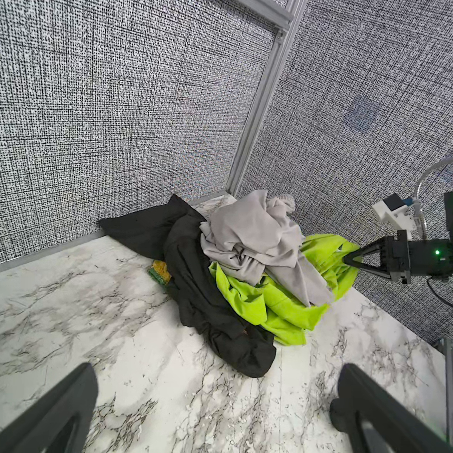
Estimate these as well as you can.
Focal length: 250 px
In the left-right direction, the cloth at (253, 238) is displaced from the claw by 7 cm right.
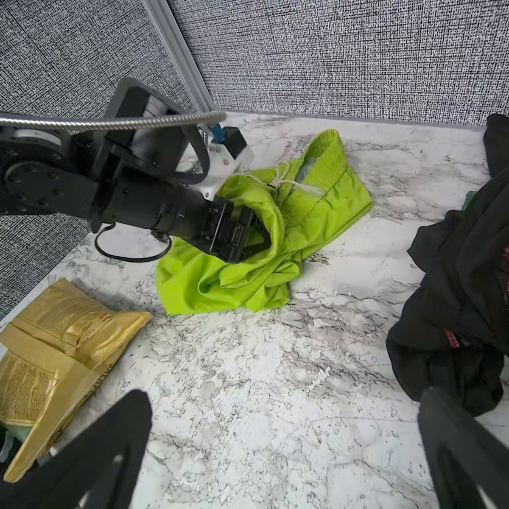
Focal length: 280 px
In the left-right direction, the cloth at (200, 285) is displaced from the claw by 11 cm left.
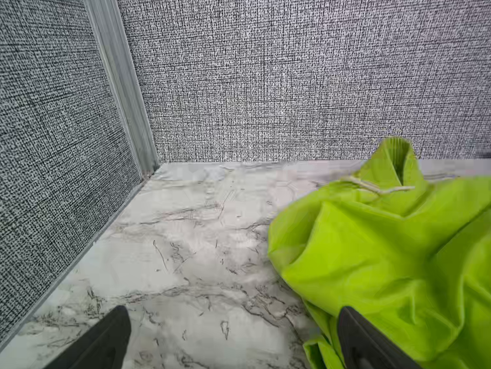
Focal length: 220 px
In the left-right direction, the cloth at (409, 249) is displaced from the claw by 15 cm right.
